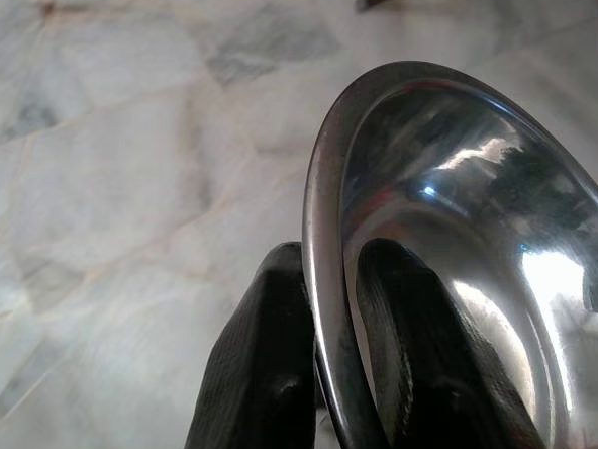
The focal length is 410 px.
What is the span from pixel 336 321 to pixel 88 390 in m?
0.752

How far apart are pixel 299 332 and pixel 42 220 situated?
0.855 meters

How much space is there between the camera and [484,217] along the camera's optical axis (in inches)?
7.10

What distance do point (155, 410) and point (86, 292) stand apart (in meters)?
0.235

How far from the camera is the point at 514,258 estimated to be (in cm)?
18.1

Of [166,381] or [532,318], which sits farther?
[166,381]

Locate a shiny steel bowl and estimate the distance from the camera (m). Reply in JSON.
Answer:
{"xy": [465, 268], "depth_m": 0.173}

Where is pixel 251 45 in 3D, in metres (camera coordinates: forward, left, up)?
(0.841, 0.097, 0.365)

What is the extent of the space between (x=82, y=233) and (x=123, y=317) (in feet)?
0.593

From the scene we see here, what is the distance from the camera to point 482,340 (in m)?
0.065

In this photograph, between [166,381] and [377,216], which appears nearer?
[377,216]

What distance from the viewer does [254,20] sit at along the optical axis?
85.2 centimetres

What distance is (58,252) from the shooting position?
75.1cm

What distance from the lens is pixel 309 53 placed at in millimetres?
832

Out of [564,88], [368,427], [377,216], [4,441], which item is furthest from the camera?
[564,88]

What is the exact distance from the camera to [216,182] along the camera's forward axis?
0.781 metres

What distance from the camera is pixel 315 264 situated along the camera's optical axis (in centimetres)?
7.3

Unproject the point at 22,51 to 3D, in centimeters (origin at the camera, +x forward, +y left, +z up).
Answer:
(85.8, 56.9, 35.7)
